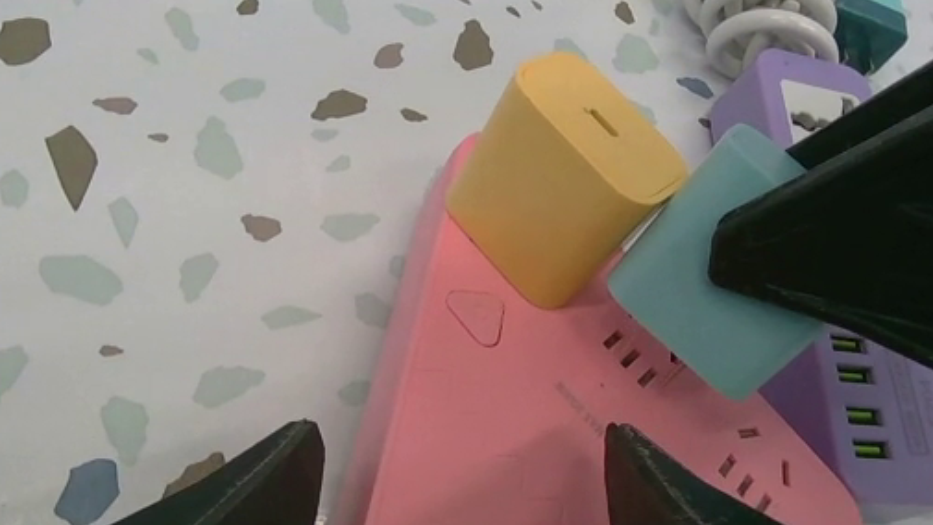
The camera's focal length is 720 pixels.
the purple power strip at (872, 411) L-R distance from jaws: Right: 11cm
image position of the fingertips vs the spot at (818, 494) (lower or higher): Higher
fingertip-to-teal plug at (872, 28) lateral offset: Right: 16cm
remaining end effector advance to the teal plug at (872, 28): 21cm
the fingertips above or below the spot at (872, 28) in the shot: Below
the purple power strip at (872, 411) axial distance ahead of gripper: 4cm
